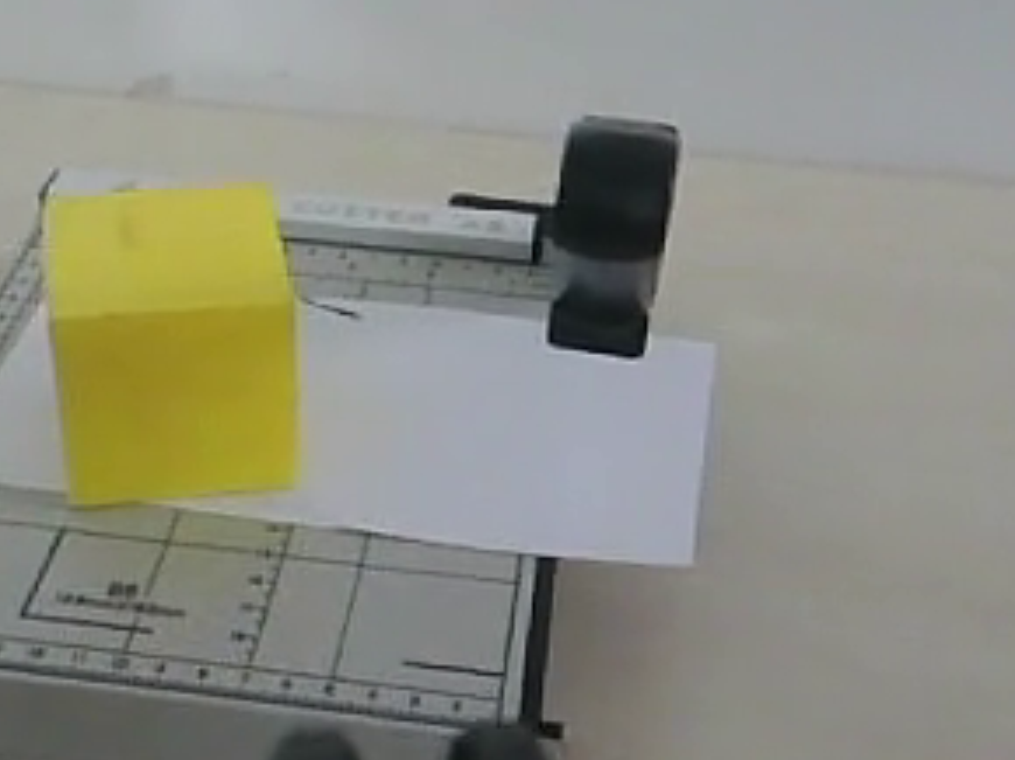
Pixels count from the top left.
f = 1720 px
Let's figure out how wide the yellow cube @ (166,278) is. ~6.0 centimeters
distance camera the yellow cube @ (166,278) ~42.9 centimeters
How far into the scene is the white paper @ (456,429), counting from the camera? ~47.8 centimeters
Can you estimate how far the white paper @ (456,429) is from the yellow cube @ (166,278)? ~9.7 centimeters
